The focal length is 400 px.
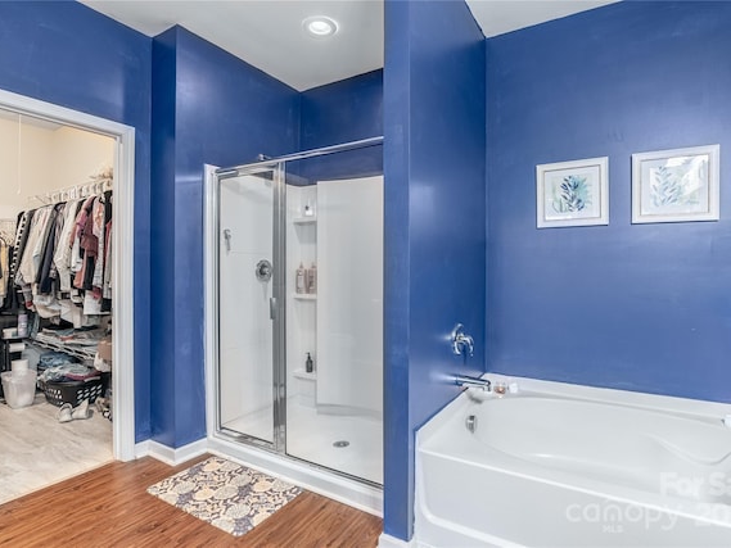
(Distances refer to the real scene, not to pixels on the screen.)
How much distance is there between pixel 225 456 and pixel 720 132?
3303 millimetres

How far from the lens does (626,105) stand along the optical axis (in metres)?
2.17

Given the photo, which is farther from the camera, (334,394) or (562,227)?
(334,394)

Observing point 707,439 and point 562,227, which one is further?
point 562,227

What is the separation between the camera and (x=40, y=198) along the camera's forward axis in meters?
4.14

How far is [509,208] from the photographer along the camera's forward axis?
99.4 inches

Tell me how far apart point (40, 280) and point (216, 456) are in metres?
2.27

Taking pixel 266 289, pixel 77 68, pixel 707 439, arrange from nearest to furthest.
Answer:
1. pixel 707 439
2. pixel 77 68
3. pixel 266 289

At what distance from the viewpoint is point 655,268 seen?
6.87ft

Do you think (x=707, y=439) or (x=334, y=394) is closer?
(x=707, y=439)

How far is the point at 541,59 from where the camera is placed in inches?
94.9

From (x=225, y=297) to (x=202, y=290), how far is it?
0.17 meters

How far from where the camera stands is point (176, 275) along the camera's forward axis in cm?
253

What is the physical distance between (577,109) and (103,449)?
3.62 meters

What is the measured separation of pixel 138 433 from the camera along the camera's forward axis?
2.60 metres

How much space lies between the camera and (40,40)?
7.04 ft

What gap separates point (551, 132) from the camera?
2379 millimetres

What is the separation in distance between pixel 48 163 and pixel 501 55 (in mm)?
4361

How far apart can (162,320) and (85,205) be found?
127 cm

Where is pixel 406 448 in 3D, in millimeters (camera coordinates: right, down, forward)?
(176, 736, 1693)

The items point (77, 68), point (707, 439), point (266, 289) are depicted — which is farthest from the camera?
point (266, 289)

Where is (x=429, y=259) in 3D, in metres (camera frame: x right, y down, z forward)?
(0.30, -0.07, 1.87)

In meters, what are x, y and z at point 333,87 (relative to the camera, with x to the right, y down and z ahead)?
(-0.26, -1.54, 3.33)
